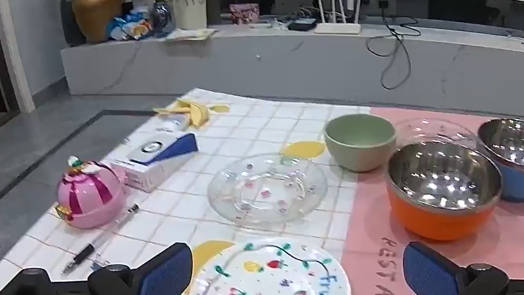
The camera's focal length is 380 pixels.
I'd like to know the width of the green bowl located at (353, 150).
(a) 15 centimeters
(b) 9 centimeters
b

Checking: how far is the pink toy located at (91, 190) from my camera right now?
(a) 40 centimeters
(b) 20 centimeters
(c) 10 centimeters
a

